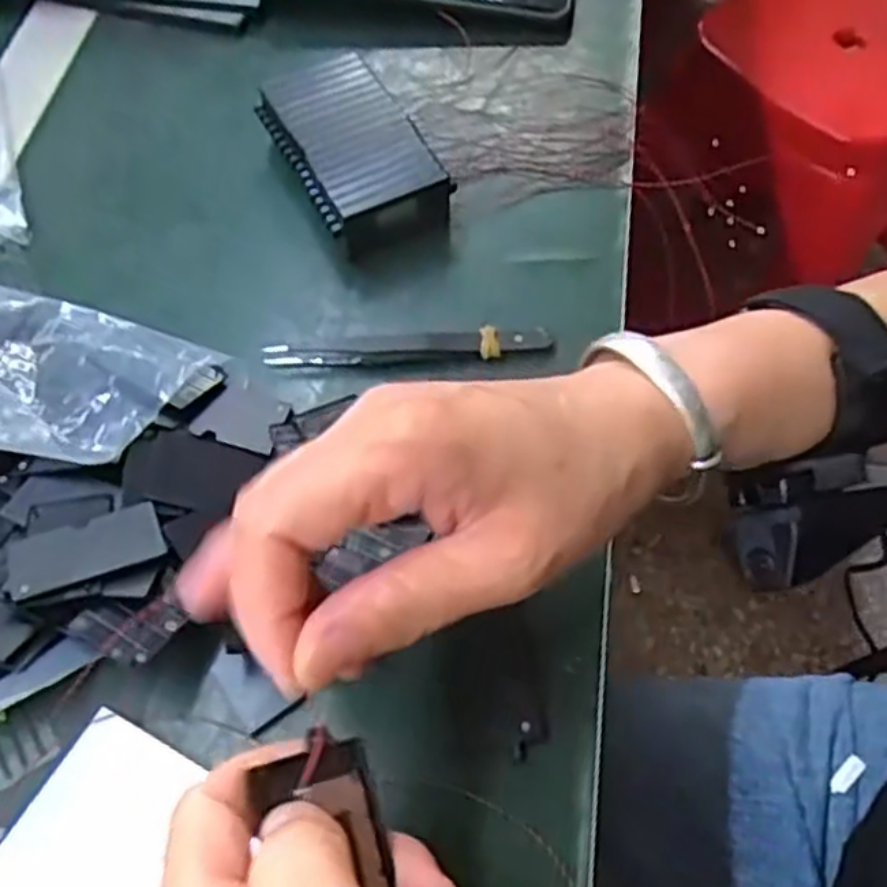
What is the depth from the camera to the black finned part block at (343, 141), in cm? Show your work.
Edges: (305, 67), (407, 233)
Real span parallel to the image plane ~ 9.0 cm
Span in pixels = sqrt((407 - 305)**2 + (233 - 67)**2) = 195 px
Focal length ~ 890 px
Depth = focal length * real span / span in pixels = 890 * 9.0 / 195 = 41.1 cm
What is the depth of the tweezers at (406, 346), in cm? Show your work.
Edges: (262, 359), (552, 337)
Real span parallel to the image plane ~ 12.0 cm
Span in pixels = sqrt((552 - 262)**2 + (359 - 337)**2) = 291 px
Depth = focal length * real span / span in pixels = 890 * 12.0 / 291 = 36.7 cm
